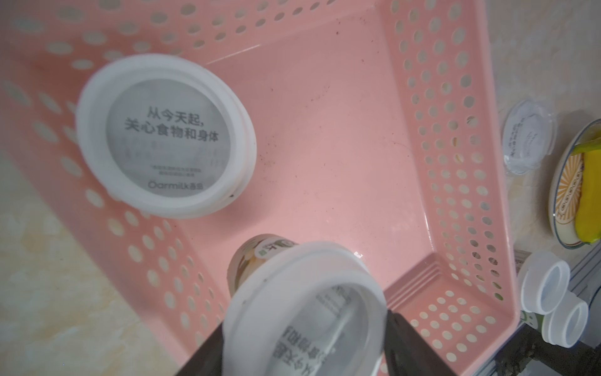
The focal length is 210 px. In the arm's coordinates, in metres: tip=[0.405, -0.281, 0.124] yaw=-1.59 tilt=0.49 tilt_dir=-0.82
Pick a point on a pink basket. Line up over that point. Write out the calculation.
Pink basket: at (362, 84)
Where the gripper would land: (267, 242)
Gap right in the picture ≈ 0.091 m
Gap up in the picture ≈ 0.134 m
Picture right, in the arm's axes = (cos(yaw), sin(yaw)) = (cos(-1.59), sin(-1.59)) = (-0.019, -1.000)
Picture up, in the arm's axes = (-sin(yaw), cos(yaw)) = (1.000, -0.019)
Move = gap right · picture right + gap up · picture up = 0.091 · (-0.019, -1.000) + 0.134 · (1.000, -0.019) = (0.132, -0.094) m
New position = tip + move = (0.405, -0.281) + (0.132, -0.094) = (0.537, -0.375) m
Length of the move = √(0.132² + (-0.094)²) = 0.162 m
Lined up to begin with (within 0.02 m)? 0.162 ≥ 0.02, so no
